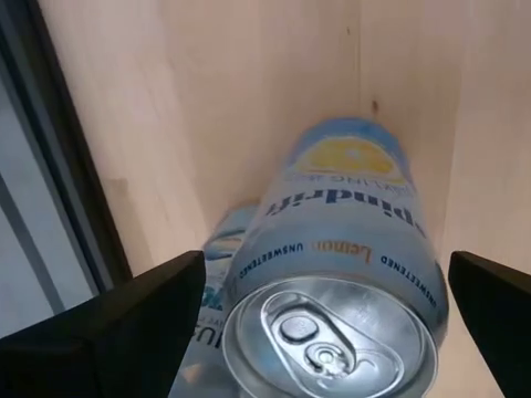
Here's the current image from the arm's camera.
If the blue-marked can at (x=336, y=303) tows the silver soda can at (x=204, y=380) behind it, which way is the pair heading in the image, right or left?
Right.

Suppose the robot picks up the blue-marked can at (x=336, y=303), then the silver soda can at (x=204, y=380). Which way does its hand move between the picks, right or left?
Left.

